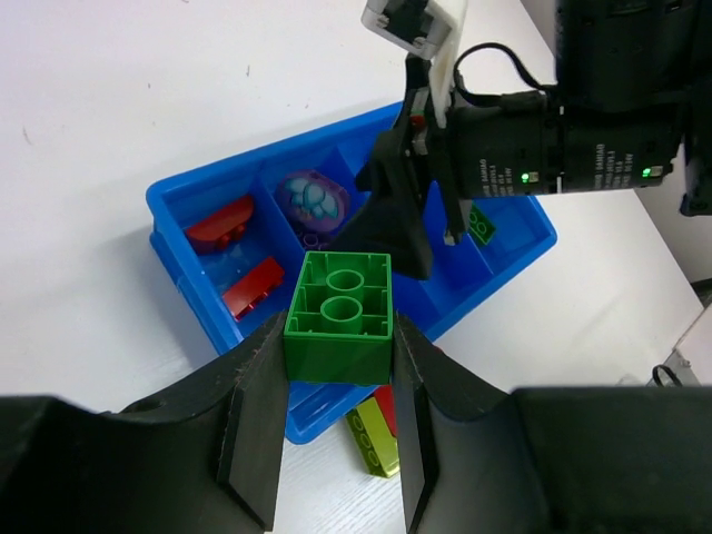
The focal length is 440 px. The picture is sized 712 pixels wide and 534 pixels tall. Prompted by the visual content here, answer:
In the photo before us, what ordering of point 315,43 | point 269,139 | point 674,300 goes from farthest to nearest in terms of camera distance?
point 674,300 → point 315,43 → point 269,139

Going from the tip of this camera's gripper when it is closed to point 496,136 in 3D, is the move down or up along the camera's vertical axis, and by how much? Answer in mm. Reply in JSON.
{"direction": "up", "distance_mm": 89}

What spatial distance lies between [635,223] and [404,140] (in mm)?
627

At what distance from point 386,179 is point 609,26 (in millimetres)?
116

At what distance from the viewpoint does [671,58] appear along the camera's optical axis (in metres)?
0.174

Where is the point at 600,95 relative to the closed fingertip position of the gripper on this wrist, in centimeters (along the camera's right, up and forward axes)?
(11.3, 9.5, 4.1)

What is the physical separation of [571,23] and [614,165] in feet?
0.252

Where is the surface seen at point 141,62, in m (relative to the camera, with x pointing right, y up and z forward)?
(-0.201, 0.188, 0.398)

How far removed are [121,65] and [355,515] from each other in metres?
0.443

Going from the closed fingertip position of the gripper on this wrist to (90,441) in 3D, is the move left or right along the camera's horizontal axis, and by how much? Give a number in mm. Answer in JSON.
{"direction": "left", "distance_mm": 20}

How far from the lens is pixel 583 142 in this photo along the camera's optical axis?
21.8 cm

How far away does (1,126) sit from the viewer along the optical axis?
1.086 ft

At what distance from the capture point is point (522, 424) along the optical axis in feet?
0.121

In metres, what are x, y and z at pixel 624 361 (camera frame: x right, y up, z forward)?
(0.350, -0.124, 0.572)

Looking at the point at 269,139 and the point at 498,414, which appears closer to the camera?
the point at 498,414

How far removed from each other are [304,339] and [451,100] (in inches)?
6.97

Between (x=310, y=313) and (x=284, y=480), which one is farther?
(x=284, y=480)

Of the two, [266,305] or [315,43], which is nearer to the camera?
[266,305]

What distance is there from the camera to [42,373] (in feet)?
0.970

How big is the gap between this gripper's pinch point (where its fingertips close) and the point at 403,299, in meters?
0.266

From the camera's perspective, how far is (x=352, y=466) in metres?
0.371

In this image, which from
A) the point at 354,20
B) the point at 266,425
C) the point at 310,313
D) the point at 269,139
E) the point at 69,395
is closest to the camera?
the point at 266,425

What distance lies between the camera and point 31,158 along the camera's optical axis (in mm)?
333

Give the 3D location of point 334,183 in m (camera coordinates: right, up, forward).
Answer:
(-0.024, 0.077, 0.400)

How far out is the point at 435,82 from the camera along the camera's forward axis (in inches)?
8.64

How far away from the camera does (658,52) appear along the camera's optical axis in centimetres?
17.2

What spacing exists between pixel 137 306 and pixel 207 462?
0.309 metres
